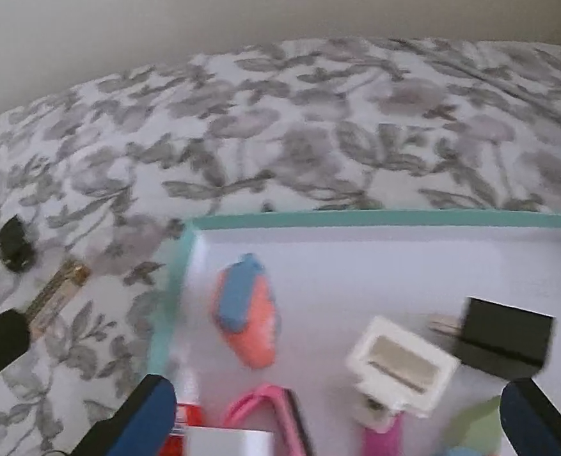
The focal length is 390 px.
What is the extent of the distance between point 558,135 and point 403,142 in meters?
0.154

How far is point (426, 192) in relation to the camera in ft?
0.919

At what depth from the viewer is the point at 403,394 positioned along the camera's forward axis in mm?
173

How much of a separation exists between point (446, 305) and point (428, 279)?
0.069ft

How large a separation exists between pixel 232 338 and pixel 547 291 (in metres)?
0.200

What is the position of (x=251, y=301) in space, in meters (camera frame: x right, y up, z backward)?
(-0.014, -0.033, -0.178)

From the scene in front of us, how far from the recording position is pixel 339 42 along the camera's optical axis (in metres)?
0.422

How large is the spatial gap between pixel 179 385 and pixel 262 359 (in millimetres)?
54

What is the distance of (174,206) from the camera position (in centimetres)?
31.7

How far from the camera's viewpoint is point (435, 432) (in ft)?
0.599

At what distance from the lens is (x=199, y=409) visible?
21.0 cm

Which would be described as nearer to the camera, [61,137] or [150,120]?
[150,120]

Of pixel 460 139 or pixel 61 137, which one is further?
pixel 61 137

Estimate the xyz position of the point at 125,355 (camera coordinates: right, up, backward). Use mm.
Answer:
(-112, -86, -254)

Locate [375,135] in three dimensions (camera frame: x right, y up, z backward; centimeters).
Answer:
(7.6, 7.6, -31.0)

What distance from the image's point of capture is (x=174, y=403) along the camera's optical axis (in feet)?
0.345

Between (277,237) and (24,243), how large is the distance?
238mm

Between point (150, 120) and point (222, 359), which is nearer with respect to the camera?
point (222, 359)

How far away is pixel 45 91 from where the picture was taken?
1.831 ft

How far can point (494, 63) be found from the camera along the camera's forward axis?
0.363 meters

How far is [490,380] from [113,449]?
0.203 meters

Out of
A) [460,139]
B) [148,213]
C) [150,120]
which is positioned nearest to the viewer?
[460,139]

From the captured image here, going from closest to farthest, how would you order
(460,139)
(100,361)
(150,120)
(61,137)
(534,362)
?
(534,362)
(100,361)
(460,139)
(150,120)
(61,137)
